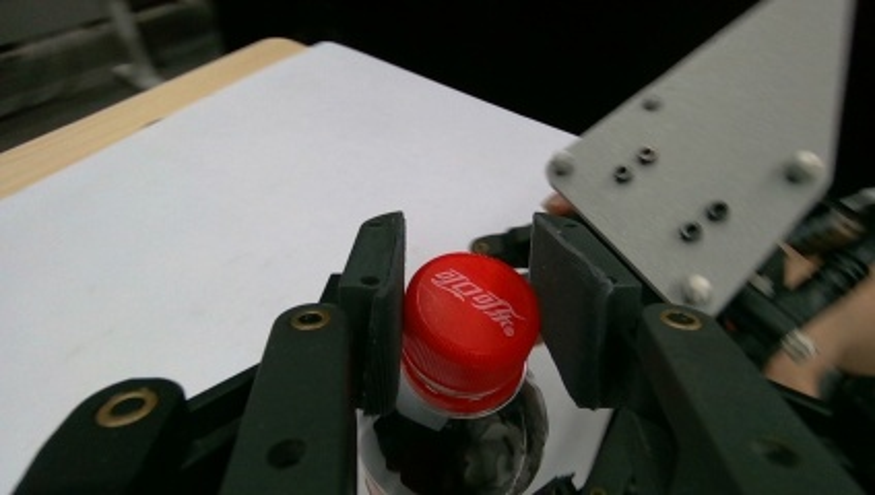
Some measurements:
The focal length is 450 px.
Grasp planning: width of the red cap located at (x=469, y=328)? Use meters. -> 0.025 meters
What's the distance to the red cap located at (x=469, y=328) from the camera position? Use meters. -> 0.086 meters
